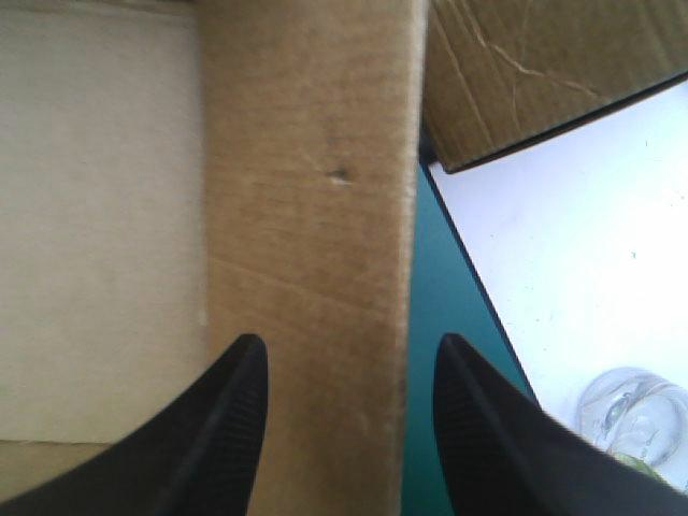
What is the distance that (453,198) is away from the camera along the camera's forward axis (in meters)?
0.24

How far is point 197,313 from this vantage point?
22.2 centimetres

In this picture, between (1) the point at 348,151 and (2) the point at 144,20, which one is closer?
(1) the point at 348,151

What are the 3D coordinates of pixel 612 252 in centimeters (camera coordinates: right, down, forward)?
(12.6, 0.9, 25.0)

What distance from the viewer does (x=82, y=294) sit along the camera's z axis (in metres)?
0.22

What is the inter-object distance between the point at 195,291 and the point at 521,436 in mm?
168

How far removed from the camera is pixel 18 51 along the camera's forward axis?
0.20 metres

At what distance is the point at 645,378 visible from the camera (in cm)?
25.7

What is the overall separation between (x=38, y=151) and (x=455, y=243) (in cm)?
17.3

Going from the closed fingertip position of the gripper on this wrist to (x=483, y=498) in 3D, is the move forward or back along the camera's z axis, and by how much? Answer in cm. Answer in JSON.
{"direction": "back", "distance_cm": 3.6}

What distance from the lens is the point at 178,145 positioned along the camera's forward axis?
0.22 meters

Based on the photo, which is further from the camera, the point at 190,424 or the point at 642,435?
the point at 642,435

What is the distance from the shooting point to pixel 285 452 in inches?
6.51

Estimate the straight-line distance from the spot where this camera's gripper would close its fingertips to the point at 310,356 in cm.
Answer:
3.2

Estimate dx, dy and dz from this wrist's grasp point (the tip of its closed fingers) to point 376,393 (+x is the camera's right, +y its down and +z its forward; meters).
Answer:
(0.007, 0.007, 0.008)

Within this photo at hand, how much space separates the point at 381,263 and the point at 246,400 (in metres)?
0.04

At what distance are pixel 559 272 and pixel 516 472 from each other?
7.70 inches

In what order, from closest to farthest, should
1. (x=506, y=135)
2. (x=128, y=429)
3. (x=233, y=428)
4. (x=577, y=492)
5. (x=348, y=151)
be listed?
(x=577, y=492), (x=233, y=428), (x=348, y=151), (x=506, y=135), (x=128, y=429)

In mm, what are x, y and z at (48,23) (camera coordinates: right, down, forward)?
(-114, -81, 207)

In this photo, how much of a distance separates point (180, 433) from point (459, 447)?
0.05m

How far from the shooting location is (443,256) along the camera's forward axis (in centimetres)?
23.3

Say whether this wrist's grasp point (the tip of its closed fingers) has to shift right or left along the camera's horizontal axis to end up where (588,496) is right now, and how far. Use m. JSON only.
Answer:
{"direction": "right", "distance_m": 0.027}

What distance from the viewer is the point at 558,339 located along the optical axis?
0.829ft

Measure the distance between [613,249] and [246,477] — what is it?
210 millimetres

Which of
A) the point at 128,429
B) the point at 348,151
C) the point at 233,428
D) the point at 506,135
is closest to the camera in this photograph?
the point at 233,428

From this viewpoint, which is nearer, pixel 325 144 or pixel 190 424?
pixel 190 424

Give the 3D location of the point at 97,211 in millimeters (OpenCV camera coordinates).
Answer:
(-98, -9, 214)
